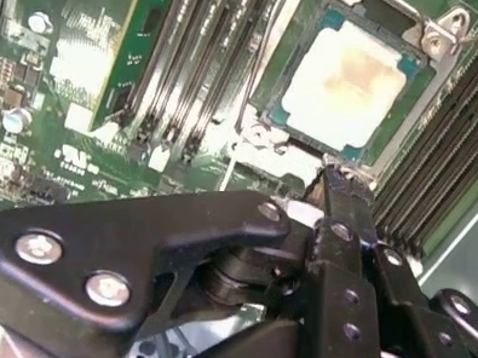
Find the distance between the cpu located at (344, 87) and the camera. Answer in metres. 0.202
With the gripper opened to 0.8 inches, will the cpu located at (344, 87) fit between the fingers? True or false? false
